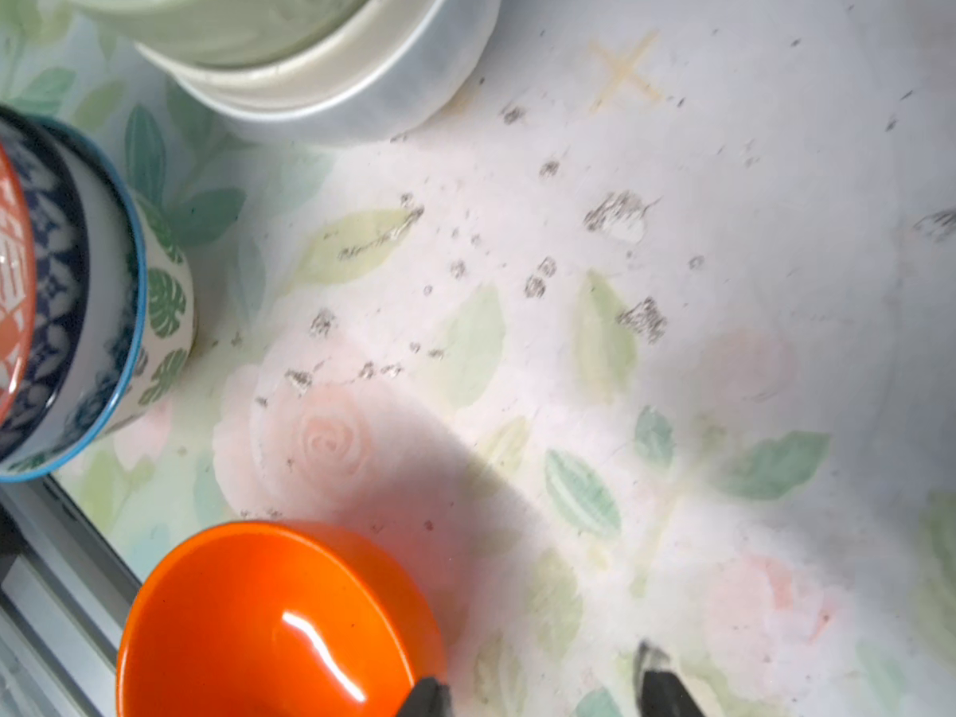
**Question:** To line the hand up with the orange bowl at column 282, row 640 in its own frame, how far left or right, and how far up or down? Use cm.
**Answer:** left by 9.9 centimeters / down by 9.2 centimeters

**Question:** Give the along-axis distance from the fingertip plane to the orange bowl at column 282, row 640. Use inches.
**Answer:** 3.4 inches

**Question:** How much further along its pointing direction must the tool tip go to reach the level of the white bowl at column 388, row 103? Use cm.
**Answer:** 10.6 centimeters

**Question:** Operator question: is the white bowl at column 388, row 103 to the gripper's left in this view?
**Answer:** yep

